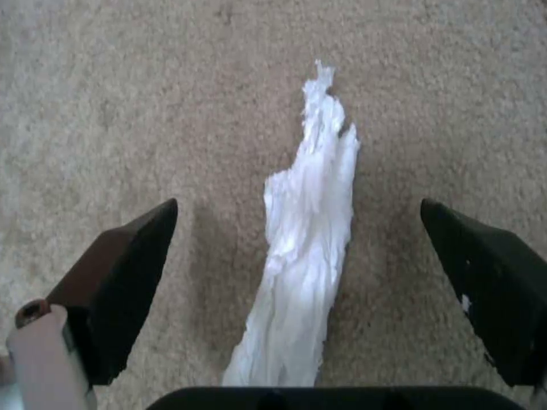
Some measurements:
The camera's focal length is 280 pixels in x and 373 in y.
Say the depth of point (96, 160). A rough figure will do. 14 centimeters
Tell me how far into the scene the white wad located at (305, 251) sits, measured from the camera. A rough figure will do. 13 centimeters
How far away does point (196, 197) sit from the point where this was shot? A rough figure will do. 14 centimeters
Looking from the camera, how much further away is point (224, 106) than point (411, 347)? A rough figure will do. 3 centimeters
